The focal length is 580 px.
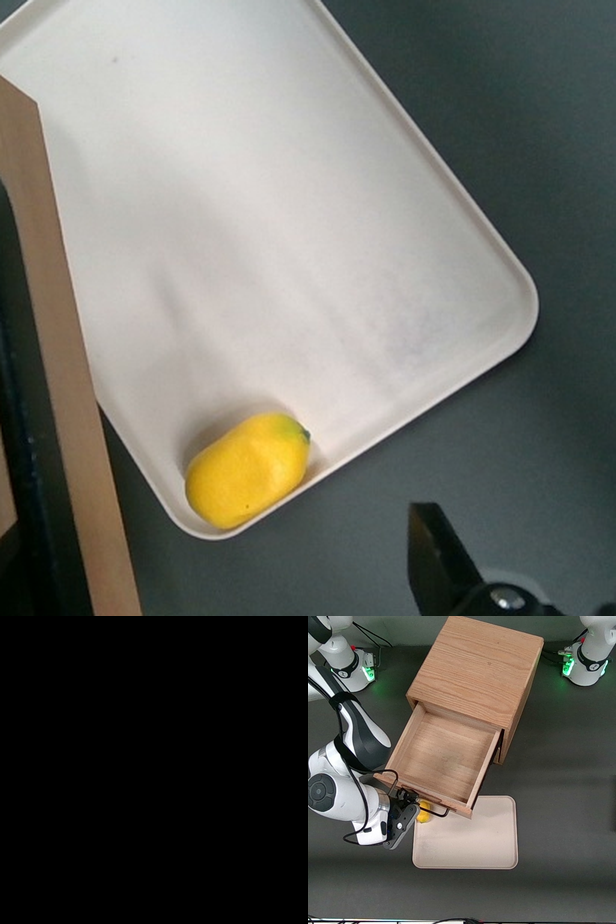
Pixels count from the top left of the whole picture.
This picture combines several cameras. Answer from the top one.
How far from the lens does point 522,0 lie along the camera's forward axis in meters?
0.370

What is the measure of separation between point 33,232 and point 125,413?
207 mm

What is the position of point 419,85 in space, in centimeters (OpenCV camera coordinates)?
(7.0, -14.2, 37.5)

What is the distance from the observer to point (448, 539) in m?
0.120

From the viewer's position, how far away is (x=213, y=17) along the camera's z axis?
0.390 m

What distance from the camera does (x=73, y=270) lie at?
1.296 feet

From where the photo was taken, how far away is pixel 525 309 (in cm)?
36.1

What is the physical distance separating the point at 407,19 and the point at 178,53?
153mm

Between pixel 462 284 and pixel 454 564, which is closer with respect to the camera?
pixel 454 564

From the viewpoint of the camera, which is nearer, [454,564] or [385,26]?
[454,564]

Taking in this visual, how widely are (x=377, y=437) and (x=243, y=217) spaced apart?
0.543 ft

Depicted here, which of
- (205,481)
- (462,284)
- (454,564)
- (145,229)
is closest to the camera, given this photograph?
(454,564)

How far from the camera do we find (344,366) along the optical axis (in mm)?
373

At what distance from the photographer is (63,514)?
0.394 ft

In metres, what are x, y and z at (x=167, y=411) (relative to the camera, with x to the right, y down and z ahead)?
(-0.094, 0.070, 0.384)

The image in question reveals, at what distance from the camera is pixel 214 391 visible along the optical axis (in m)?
0.381

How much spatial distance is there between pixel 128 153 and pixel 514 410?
0.303 metres

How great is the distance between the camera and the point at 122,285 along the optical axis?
1.282ft

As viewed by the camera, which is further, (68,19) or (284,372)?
(68,19)

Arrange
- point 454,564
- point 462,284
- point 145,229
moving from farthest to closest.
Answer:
1. point 145,229
2. point 462,284
3. point 454,564

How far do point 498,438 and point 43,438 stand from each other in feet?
0.993

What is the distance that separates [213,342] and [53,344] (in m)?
0.188

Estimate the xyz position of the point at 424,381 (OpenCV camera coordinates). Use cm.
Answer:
(7.2, 4.6, 36.7)
